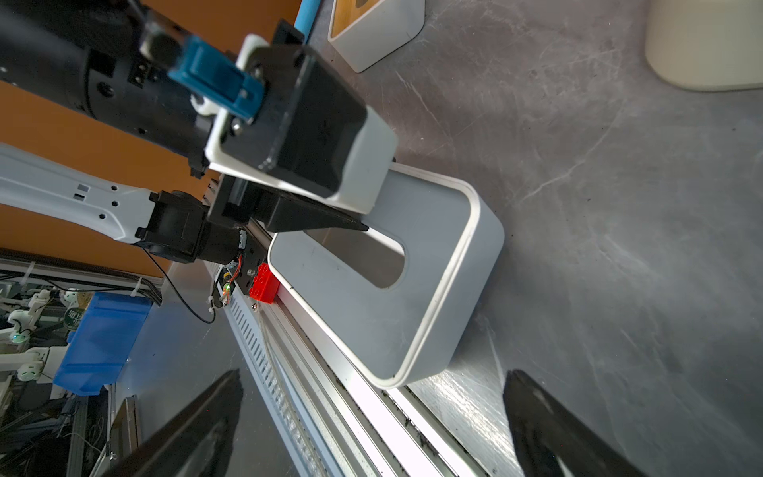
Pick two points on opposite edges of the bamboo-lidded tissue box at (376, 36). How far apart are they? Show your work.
True size ≈ 12.4 cm
Opposite edges: (328, 36), (415, 36)
Size in the image = 415 − 328 = 87 px
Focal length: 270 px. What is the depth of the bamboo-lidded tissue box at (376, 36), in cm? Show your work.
Depth = focal length × true size ÷ size in the image = 270 × 12.4 ÷ 87 = 38.5 cm
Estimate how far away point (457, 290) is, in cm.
16.4
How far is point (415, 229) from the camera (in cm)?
17.4
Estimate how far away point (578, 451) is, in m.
0.066
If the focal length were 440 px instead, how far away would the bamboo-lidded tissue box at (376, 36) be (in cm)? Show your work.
Depth = focal length × true size ÷ size in the image = 440 × 12.4 ÷ 87 = 62.7 cm
